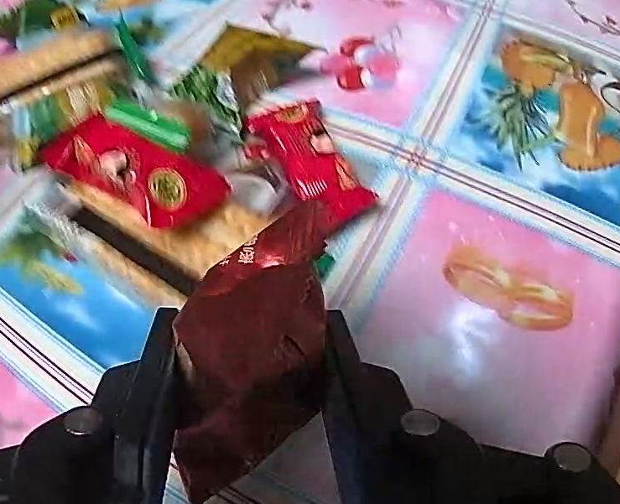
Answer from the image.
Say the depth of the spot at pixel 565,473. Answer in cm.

Roughly 7.2 cm from the viewpoint.

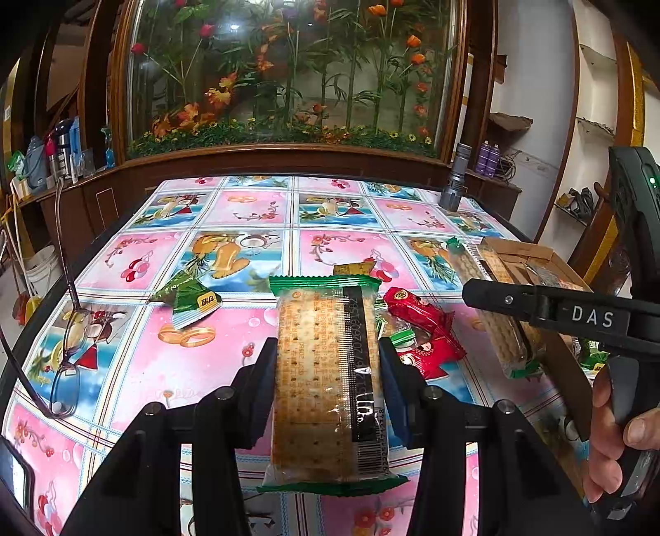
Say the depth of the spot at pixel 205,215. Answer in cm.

Roughly 36.0 cm from the viewpoint.

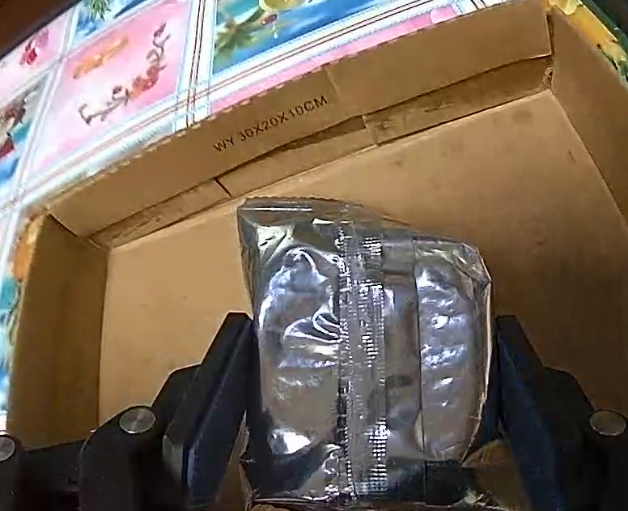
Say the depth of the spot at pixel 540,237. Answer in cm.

Roughly 13.5 cm from the viewpoint.

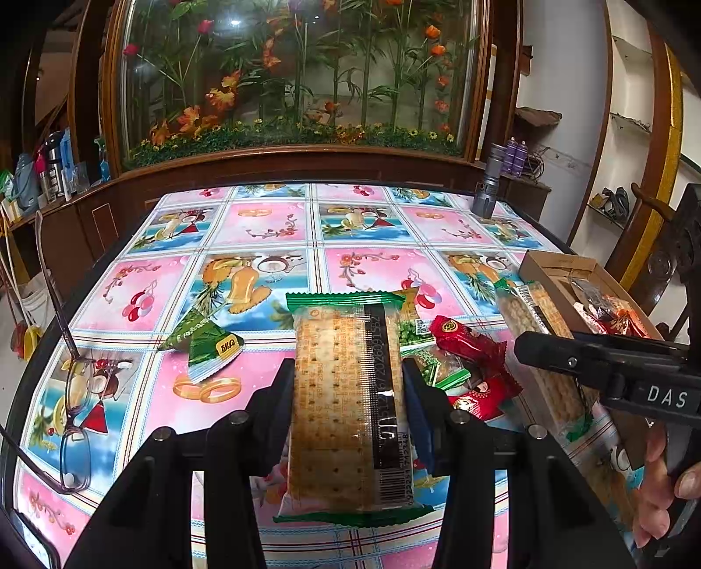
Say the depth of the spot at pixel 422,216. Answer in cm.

Roughly 42.8 cm from the viewpoint.

